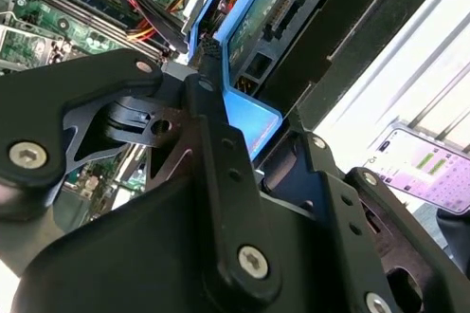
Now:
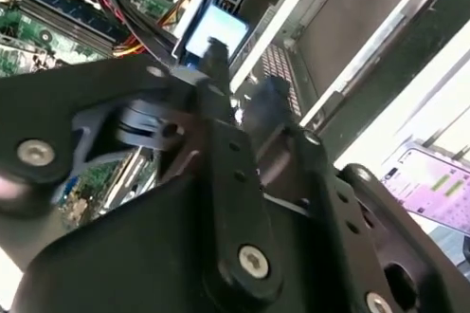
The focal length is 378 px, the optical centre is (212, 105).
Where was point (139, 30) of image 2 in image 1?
[151, 15]
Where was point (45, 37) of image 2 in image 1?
[62, 25]
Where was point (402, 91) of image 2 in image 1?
[374, 59]
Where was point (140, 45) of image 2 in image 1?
[151, 28]
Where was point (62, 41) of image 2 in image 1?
[77, 28]
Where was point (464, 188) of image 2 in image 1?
[447, 166]
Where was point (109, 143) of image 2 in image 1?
on the gripper
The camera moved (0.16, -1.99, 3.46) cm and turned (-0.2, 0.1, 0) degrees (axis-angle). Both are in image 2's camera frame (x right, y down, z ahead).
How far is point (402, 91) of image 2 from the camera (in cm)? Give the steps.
In image 1: (374, 59)
Lens distortion: small
Without the rotation = (374, 59) rotated by (0.2, -0.1, 0) degrees = (373, 58)
Shift in y = 58 - 91 = -33 px
Pixels from centre = 58 - 105 = -47 px
Depth = (focal length * move down - pixels from centre * move ahead) / shift = (378 * (-1.99) - (-47) * 3.46) / (-33) = (-752.22 - (-162.62)) / (-33) = -589.6 / (-33) = 17.9 cm
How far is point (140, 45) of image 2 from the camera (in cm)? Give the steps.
In image 1: (151, 28)
Lens distortion: small
Without the rotation = (151, 28) rotated by (0.2, -0.1, 0) degrees = (150, 27)
Shift in y = 27 - 45 = -18 px
Pixels from centre = 27 - 105 = -78 px
Depth = (focal length * move down - pixels from centre * move ahead) / shift = (378 * (-1.99) - (-78) * 3.46) / (-18) = (-752.22 - (-269.88)) / (-18) = -482.34 / (-18) = 26.8 cm
